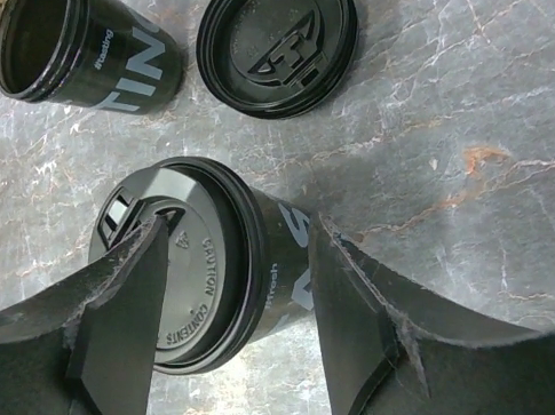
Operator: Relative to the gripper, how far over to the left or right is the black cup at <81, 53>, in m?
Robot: left 0.089 m
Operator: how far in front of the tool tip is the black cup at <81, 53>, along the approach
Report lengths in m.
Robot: 0.147 m
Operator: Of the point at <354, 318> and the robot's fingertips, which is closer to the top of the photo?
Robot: the robot's fingertips
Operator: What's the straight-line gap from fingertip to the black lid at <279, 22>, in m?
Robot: 0.167 m
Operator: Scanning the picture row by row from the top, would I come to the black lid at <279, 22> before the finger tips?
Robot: yes
